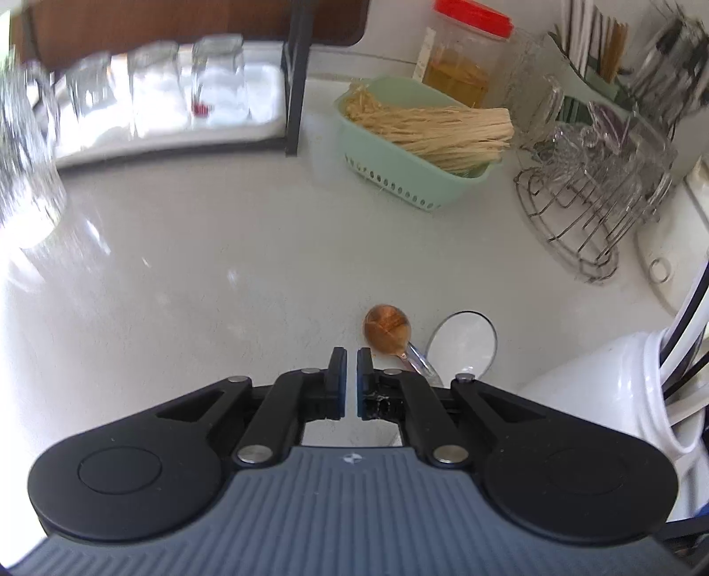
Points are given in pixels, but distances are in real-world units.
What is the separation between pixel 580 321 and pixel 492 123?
0.663 feet

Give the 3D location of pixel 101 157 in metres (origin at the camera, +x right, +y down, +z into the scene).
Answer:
(-0.238, -0.115, 0.230)

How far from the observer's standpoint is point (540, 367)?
23.2 cm

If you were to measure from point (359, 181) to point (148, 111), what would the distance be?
0.233 meters

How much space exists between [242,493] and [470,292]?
23.6 cm

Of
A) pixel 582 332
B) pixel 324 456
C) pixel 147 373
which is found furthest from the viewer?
pixel 582 332

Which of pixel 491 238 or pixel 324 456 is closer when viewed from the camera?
pixel 324 456

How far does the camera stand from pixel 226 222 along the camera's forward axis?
0.787 feet

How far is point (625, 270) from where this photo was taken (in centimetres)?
33.1

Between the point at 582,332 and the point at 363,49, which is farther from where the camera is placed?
the point at 363,49

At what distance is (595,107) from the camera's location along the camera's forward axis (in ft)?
0.821

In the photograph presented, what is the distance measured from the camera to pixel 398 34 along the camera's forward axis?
1.110 feet

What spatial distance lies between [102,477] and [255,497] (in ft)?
0.108

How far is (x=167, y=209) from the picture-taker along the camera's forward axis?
0.234 metres

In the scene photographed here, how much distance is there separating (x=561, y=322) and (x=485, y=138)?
0.176m

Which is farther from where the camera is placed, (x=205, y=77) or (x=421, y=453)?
(x=205, y=77)

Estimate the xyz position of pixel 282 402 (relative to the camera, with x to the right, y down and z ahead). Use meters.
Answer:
(-0.019, 0.032, 0.081)

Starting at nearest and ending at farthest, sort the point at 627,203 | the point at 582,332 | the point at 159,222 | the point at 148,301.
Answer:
1. the point at 148,301
2. the point at 159,222
3. the point at 582,332
4. the point at 627,203

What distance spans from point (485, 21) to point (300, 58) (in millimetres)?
205

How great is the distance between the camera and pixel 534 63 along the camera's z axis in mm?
293

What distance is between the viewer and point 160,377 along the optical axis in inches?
6.81

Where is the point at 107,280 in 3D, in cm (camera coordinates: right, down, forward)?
(-17.9, 0.1, 19.4)

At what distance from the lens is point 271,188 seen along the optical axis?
0.875ft
